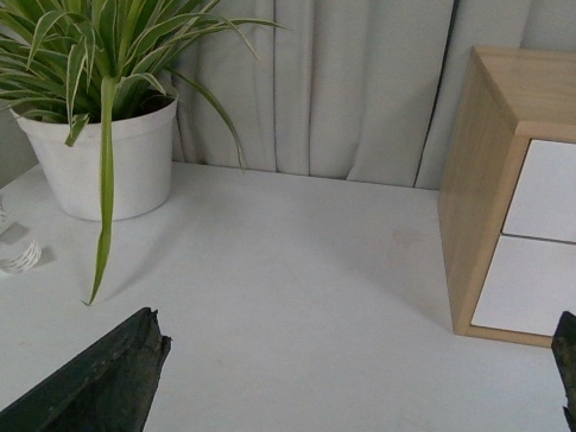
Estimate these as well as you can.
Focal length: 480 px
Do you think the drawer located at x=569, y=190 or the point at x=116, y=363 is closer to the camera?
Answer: The point at x=116, y=363, by the look of it.
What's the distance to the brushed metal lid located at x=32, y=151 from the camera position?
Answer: I can't find the brushed metal lid in this picture.
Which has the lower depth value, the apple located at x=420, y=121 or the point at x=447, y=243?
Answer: I can't find the apple in this picture.
